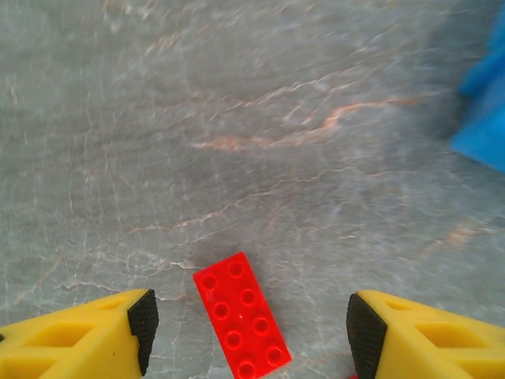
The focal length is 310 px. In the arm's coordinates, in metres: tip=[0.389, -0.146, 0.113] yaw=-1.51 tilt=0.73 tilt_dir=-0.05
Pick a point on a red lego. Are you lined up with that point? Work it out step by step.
Red lego: pixel (248, 332)
Where the gripper would land if it went straight down: (241, 292)
Offset right in the picture ~ 0.004 m
Offset up in the picture ~ -0.020 m
Picture right, in the arm's axes = (cos(yaw), sin(yaw)) = (cos(-1.51), sin(-1.51)) = (0.061, -0.998)
Picture up, in the arm's axes = (-sin(yaw), cos(yaw)) = (0.998, 0.061)
Move = offset right * picture right + offset up * picture up = 0.004 * (0.061, -0.998) + (-0.020) * (0.998, 0.061) = (-0.020, -0.005) m
Target = tip + move = (0.389, -0.146) + (-0.020, -0.005) = (0.369, -0.151) m
Distance to move = sqrt((-0.020)**2 + (-0.005)**2) = 0.021 m
Lined up (within 0.02 m)? 0.021 >= 0.02, so no
